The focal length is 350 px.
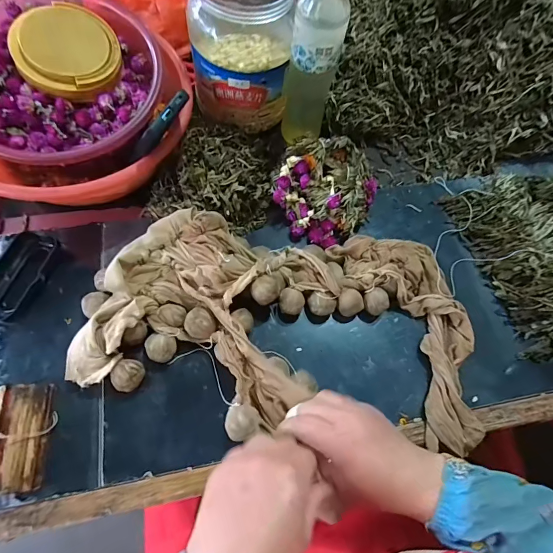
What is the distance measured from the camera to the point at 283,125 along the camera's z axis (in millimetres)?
544

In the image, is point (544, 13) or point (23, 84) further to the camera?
point (544, 13)

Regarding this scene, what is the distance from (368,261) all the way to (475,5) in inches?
16.17

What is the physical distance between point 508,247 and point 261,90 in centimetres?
39.2

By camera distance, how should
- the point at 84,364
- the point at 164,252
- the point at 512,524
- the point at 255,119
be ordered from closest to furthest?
the point at 512,524
the point at 84,364
the point at 164,252
the point at 255,119

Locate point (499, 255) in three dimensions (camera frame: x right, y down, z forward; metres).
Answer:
(0.295, -0.027, 0.466)

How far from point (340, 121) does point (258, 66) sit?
16.3 cm

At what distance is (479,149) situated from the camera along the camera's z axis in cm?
54.7

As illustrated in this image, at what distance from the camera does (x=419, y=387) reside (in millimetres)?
410

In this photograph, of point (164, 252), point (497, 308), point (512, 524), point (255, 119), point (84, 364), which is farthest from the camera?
point (255, 119)

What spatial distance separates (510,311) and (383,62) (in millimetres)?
400

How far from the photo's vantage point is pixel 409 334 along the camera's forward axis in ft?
1.418

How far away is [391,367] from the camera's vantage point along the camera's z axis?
0.414 meters

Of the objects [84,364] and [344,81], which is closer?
[84,364]

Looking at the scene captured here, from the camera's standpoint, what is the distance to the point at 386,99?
53.1 centimetres

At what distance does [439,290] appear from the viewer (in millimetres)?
437

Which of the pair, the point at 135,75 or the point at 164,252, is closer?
the point at 164,252

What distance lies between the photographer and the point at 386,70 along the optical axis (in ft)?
1.743

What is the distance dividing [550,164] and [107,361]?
69.3 cm

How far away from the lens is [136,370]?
0.375 meters

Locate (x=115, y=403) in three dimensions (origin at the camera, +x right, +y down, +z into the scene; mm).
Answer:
(-176, 139, 385)

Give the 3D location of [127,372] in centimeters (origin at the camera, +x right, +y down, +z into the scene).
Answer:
(-15.6, 10.0, 36.9)

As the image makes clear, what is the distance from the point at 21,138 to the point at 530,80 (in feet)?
2.204
